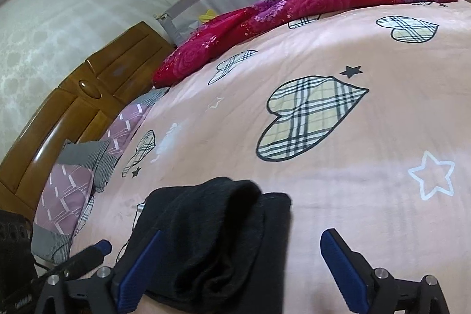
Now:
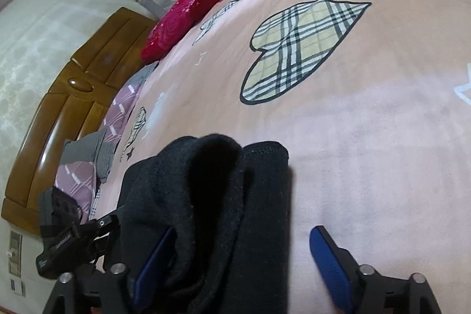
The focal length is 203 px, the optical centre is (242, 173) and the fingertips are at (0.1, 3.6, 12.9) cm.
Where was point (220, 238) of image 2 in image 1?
[246, 244]
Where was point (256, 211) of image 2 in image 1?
[271, 232]
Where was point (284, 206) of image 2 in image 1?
[285, 235]
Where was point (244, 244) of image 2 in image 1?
[264, 251]
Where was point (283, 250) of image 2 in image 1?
[282, 262]
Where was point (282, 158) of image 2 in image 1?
[288, 204]
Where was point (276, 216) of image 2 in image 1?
[280, 240]
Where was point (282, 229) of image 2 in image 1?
[282, 249]
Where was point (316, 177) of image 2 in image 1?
[307, 219]
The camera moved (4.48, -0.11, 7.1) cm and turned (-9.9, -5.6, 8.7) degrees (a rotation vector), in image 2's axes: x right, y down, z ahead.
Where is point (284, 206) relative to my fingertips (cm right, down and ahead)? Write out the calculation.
Same point in image 1: (285, 235)
Lens distortion: too large to triangulate
Depth by eye ≈ 12.2 cm
Right of the camera = (x - centre x) × depth / focal length = (284 - 242) × 12.2 / 203 = 2.5 cm
Down from the camera = (y - centre y) × depth / focal length = (206 - 173) × 12.2 / 203 = 2.0 cm
Offset = (right, down, depth) - fingertips = (2.5, 2.0, 12.2) - (0.1, 3.6, 12.9) = (2.4, -1.6, -0.7) cm
Between the fingers? maybe
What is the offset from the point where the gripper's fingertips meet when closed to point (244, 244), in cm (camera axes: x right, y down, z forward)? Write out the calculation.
Same point in image 1: (264, 251)
Lens distortion: small
With the camera's turn undone = (264, 251) rotated by (9.9, 5.6, -8.7) degrees = (291, 209)
Disparity in x = 291 - 244 = 47 px
Pixels from centre = 291 - 242 = 49 px
Depth = (focal length × move right - pixels from centre × move ahead) / disparity = (203 × 4.48 - 49 × 7.1) / 47 = (909.44 - 347.9) / 47 = 561.54 / 47 = 11.9 cm
Right of the camera ≈ 0.1 cm
Down from the camera ≈ 4.4 cm
Offset = (right, down, depth) - fingertips = (0.1, 4.4, 11.9) - (0.1, 3.6, 12.9) = (0.0, 0.8, -1.0) cm
Between the fingers? yes
